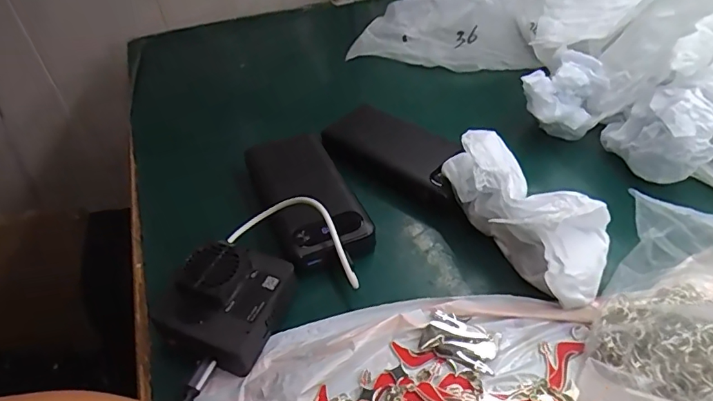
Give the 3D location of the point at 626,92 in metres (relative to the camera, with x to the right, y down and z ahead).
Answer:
(0.251, -0.100, 0.453)

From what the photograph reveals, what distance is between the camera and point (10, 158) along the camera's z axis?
863mm

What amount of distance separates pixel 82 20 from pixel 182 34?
0.493ft

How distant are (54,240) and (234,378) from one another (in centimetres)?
57.9

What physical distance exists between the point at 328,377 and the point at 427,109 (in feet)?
1.281

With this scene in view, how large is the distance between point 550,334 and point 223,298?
223mm

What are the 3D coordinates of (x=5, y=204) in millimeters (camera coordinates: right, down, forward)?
(-677, 8, 939)

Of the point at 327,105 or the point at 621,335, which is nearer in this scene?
the point at 621,335

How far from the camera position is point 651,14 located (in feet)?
1.464

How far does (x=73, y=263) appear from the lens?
77.6cm

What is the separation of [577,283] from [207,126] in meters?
0.815

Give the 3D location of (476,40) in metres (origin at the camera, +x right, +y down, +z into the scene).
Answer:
(0.149, -0.197, 0.602)

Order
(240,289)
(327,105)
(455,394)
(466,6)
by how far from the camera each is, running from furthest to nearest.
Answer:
(327,105) > (466,6) > (240,289) > (455,394)

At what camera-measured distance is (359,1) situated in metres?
0.788

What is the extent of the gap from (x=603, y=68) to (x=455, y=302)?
0.307m

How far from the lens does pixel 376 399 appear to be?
0.992ft

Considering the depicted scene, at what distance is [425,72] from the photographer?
0.614 m

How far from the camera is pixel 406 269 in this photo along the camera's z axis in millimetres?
386

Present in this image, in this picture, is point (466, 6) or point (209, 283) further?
point (466, 6)

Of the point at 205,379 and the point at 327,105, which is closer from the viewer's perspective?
the point at 205,379

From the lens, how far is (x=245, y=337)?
31.3cm

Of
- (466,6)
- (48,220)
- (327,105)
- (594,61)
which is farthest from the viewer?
(327,105)

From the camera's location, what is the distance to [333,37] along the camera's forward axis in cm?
79.9
